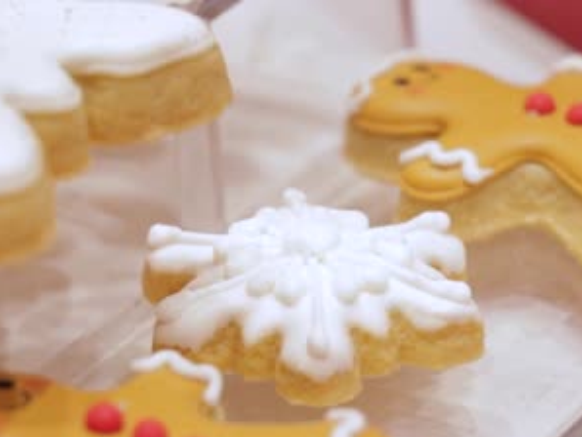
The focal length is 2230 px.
The true length of the zigzag icing line at (448, 160), not its pixel size, is 0.7 inches.
The camera depth at the gingerbread man's head at (418, 98) is 17.8 inches.
The depth of the zigzag icing line at (448, 160) is 16.9 inches.
